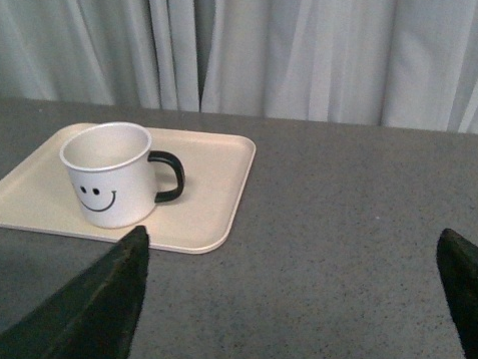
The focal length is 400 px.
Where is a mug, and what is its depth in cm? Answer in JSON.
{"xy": [107, 157], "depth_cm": 47.8}
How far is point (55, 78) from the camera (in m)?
0.74
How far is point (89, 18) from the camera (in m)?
0.64
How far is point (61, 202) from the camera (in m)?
0.49
